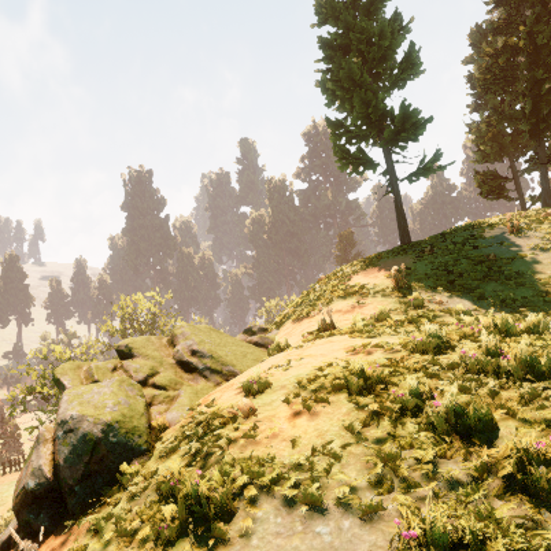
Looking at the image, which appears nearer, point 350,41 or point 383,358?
point 383,358

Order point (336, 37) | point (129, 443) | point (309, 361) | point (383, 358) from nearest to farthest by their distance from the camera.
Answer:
point (129, 443), point (383, 358), point (309, 361), point (336, 37)

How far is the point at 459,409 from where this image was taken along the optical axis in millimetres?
5175

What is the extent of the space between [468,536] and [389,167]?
19289mm

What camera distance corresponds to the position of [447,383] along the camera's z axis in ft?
19.7

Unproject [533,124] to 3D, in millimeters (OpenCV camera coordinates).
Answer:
(12608, -7497, 24232)

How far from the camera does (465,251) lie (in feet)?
57.1

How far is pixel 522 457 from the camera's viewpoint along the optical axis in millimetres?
4457

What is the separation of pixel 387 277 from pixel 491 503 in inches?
498

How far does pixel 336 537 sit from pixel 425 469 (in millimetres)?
1145

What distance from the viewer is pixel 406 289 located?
597 inches

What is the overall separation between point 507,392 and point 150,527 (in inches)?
183

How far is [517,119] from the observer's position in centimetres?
2671

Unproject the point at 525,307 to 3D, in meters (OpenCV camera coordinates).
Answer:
(6.87, 0.94, 13.46)

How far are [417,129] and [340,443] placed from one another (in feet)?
54.5

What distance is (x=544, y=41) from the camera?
924 inches

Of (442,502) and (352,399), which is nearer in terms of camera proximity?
(442,502)

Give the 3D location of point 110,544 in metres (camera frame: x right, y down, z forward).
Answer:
(-2.08, 3.39, 5.17)

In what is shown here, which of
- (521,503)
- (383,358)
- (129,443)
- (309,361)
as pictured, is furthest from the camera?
(309,361)

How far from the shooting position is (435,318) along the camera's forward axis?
13084mm

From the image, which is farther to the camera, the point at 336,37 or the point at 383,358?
the point at 336,37

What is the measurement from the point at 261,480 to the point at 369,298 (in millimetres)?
10574

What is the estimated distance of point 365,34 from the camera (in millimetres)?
20319
